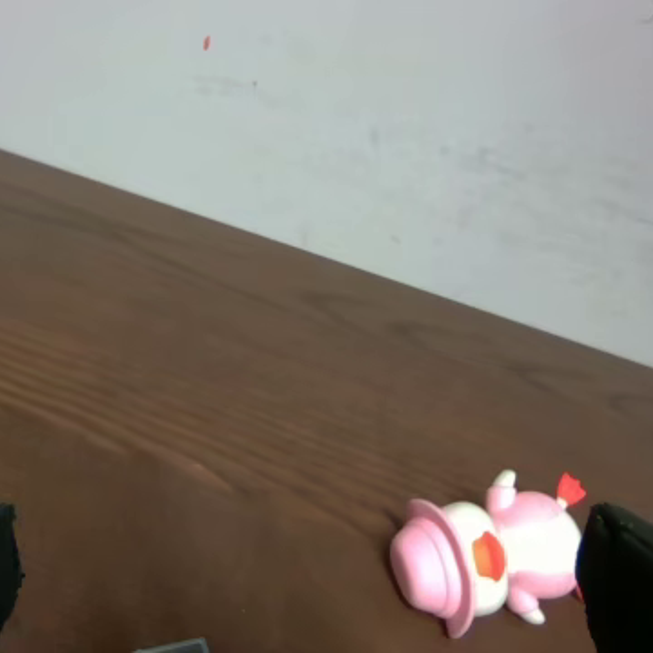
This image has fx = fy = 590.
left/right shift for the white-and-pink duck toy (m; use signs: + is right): 0.089
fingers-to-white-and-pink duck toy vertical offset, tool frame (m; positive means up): -0.144
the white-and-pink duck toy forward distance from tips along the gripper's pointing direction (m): 0.126
